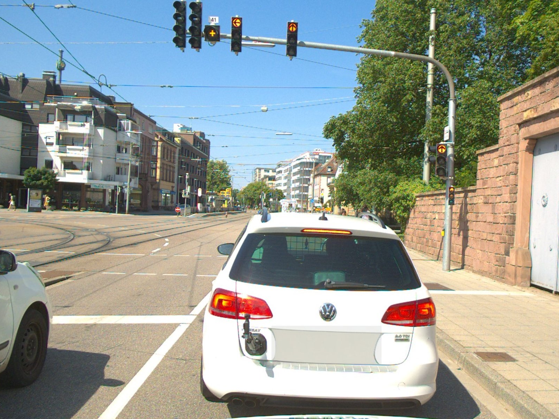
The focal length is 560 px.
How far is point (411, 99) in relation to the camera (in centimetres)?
2504

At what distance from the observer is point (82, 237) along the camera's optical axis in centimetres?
2422

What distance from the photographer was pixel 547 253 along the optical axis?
34.8 ft

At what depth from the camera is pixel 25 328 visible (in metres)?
4.62

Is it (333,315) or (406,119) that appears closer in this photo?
(333,315)

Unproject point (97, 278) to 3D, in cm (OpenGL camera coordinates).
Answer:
(-363, -131, -1148)

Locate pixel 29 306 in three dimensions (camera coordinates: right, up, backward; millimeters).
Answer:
(-1969, -726, -4550)

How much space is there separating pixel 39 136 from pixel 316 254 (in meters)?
74.0

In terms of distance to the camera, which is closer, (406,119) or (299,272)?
(299,272)

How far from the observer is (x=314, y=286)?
3.60 meters

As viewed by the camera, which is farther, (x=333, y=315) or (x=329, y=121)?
(x=329, y=121)

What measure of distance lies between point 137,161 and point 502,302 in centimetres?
7563

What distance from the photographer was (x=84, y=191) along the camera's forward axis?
70.9 metres

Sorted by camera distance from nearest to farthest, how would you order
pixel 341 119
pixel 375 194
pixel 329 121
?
pixel 341 119 < pixel 329 121 < pixel 375 194

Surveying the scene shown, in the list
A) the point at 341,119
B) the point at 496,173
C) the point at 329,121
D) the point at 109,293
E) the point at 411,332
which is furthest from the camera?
the point at 329,121

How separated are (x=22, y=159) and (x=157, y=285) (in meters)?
67.4

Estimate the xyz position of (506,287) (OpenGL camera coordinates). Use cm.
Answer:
(445, -146, -1091)

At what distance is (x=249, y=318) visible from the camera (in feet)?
12.1

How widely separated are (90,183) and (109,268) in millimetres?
59410

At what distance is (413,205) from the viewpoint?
21.3m

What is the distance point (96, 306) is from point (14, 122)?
68.0 metres

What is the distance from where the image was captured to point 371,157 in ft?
93.4

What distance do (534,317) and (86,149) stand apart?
67647 millimetres
